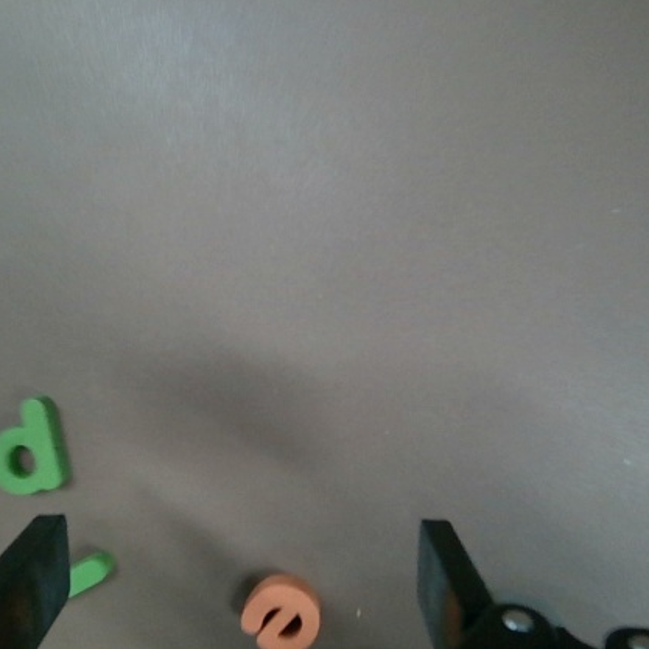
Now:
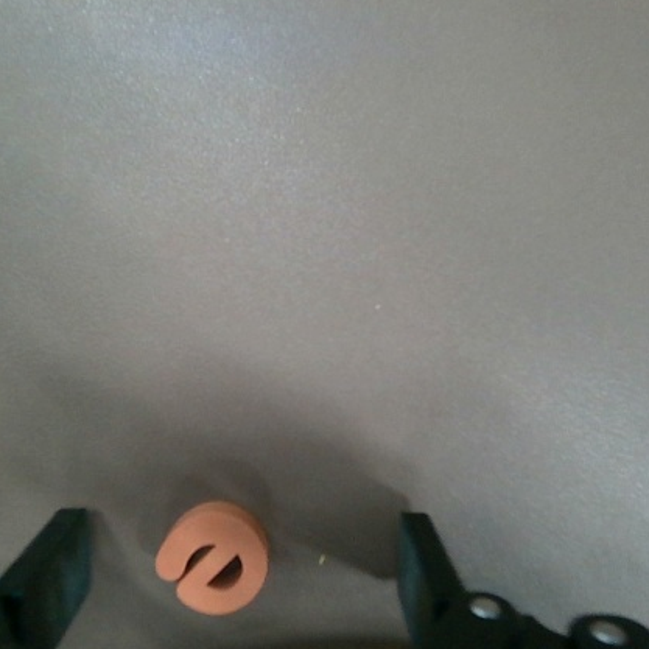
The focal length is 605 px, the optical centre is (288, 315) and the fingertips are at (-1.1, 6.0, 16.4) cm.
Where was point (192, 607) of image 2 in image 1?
out of view
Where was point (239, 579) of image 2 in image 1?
[300, 630]
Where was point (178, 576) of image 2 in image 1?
[257, 631]
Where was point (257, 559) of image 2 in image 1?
[312, 616]
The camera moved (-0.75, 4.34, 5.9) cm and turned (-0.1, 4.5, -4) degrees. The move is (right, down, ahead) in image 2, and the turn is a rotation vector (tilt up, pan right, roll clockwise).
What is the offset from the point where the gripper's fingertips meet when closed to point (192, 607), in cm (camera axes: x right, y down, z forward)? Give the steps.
Same point in image 1: out of view, so can't triangulate
Depth ~ 14.5 cm
Right of the camera = (x - centre x) * depth / focal length = (192 - 288) * 14.5 / 605 = -2.3 cm
Down from the camera = (y - centre y) * depth / focal length = (607 - 315) * 14.5 / 605 = 7.0 cm
Offset = (right, down, depth) - fingertips = (-2.3, 7.0, 14.5) - (-1.1, 6.0, 16.4) = (-1.2, 1.0, -1.9) cm
Would the fingertips close on that exact spot? yes
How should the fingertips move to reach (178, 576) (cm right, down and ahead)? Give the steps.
Same point in image 1: (257, 631)
Lens distortion: small
Corrected for the turn = (257, 631) rotated by (0.1, -4.5, 4) degrees = (187, 628)
Disparity in y = 628 - 576 = 52 px
Pixels from centre = 628 - 315 = 313 px
Depth = (focal length * move down - pixels from centre * move ahead) / disparity = (605 * 4.34 - 313 * 5.9) / 52 = (2625.7 - 1846.7) / 52 = 779 / 52 = 15.0 cm
Right of the camera = (x - centre x) * depth / focal length = (178 - 288) * 15.0 / 605 = -2.7 cm
Down from the camera = (y - centre y) * depth / focal length = (576 - 315) * 15.0 / 605 = 6.5 cm
Offset = (right, down, depth) - fingertips = (-2.7, 6.5, 15.0) - (-1.1, 6.0, 16.4) = (-1.6, 0.5, -1.4) cm
Would the fingertips close on that exact spot? yes
